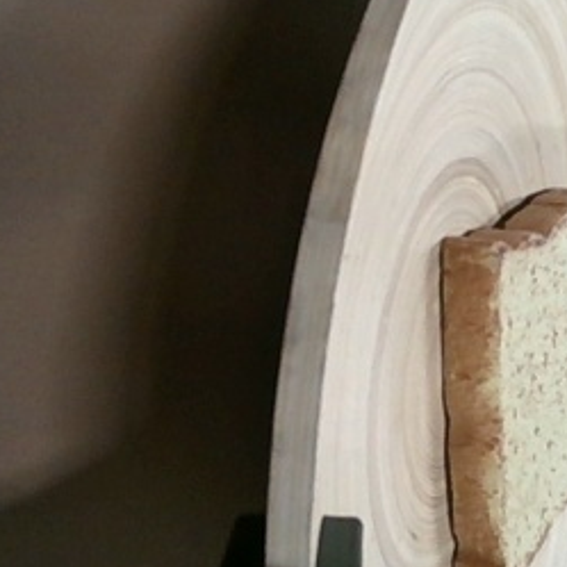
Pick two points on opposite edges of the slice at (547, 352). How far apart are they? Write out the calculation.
Physical span ≈ 11.4 cm
Endpoints: (547, 192), (547, 531)
Span in pixels = 531 − 192 = 339 px
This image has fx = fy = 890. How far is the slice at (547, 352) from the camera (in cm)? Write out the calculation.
Depth = focal length × physical span ÷ span in pixels = 890 × 11.4 ÷ 339 = 29.9 cm
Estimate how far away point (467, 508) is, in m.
0.265
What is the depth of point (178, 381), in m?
0.200
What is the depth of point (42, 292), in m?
0.164
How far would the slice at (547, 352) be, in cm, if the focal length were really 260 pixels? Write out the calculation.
Depth = focal length × physical span ÷ span in pixels = 260 × 11.4 ÷ 339 = 8.7 cm
